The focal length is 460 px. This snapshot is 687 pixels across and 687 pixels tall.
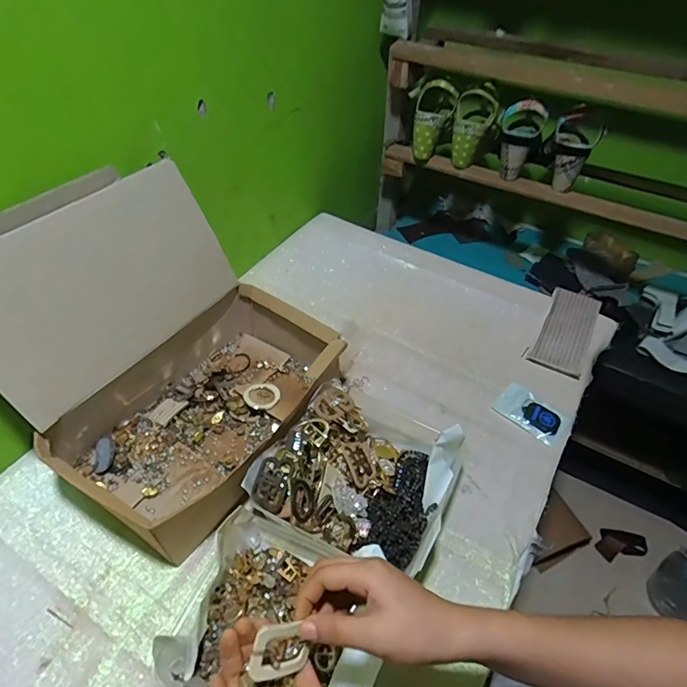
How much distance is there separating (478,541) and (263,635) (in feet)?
1.050

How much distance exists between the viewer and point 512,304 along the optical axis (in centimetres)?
79.3

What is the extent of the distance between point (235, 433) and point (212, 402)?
0.059m

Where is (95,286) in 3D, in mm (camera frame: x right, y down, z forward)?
(-294, -68, 541)

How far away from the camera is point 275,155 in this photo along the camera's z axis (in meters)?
0.825

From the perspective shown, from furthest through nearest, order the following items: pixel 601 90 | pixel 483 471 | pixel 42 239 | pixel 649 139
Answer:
pixel 649 139
pixel 601 90
pixel 483 471
pixel 42 239

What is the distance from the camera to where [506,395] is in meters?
0.679

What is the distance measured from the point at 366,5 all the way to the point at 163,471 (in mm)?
858

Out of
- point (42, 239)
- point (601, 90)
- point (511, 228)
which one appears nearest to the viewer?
point (42, 239)

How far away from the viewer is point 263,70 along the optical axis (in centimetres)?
71.4

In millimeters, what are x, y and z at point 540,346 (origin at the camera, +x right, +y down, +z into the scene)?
(321, 5, 744)

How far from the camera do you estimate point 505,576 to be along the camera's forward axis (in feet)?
1.690

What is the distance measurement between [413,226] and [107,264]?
2.667ft

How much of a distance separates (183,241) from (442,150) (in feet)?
2.316

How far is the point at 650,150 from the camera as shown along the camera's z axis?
3.008ft

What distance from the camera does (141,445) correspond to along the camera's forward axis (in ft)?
1.953

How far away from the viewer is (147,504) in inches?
21.65

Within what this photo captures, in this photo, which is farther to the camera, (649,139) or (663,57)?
(649,139)

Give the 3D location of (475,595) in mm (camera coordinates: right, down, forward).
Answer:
(144, 275, 499)

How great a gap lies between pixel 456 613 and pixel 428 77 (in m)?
0.902

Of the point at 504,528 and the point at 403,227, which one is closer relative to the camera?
the point at 504,528

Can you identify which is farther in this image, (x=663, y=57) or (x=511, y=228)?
(x=511, y=228)

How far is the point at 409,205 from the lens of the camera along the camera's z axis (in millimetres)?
1248
